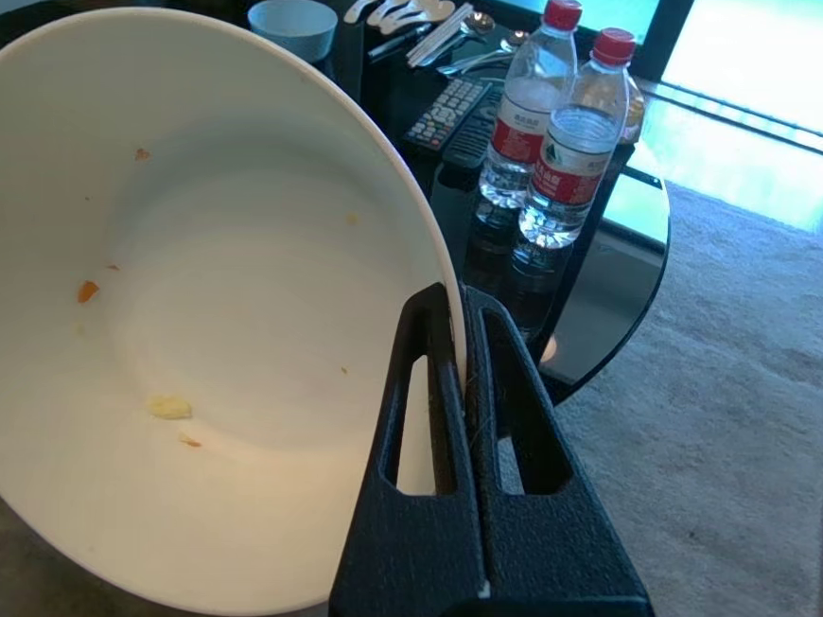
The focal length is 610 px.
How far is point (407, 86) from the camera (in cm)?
82.5
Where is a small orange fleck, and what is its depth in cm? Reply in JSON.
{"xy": [88, 291], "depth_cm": 16.5}
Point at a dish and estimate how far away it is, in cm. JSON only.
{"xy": [175, 296], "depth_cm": 17.2}
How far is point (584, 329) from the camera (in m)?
0.574
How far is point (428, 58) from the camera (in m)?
0.872
